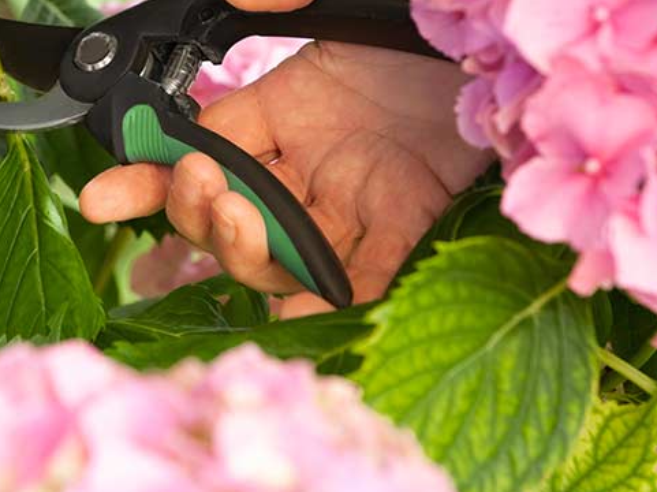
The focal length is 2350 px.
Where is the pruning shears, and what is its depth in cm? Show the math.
Location: (161, 107)
Endpoints: (2, 58), (437, 58)
Size in pixels = 437 - 2 = 435 px
True size ~ 16.8 cm
Depth = focal length * true size / size in pixels = 2350 * 16.8 / 435 = 90.8 cm
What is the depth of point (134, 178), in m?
0.910
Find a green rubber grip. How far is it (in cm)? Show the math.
Location: (174, 149)
Endpoints: (123, 115), (314, 286)
Size in pixels = sqrt((314 - 123)**2 + (286 - 115)**2) = 256 px
True size ~ 9.8 cm
Depth = focal length * true size / size in pixels = 2350 * 9.8 / 256 = 90.0 cm
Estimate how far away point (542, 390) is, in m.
0.750
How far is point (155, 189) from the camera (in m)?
0.910
